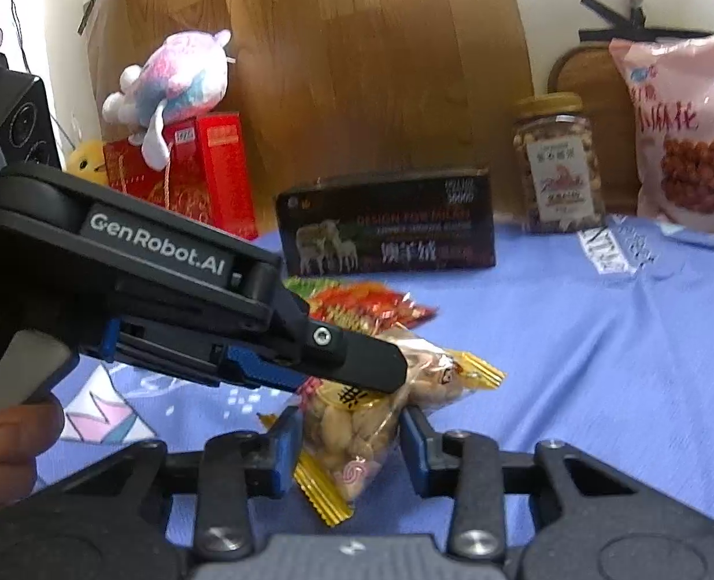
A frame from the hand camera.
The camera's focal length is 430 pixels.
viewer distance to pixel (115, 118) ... 539 millimeters
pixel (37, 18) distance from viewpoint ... 587 millimeters
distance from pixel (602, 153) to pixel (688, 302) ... 309 millimeters
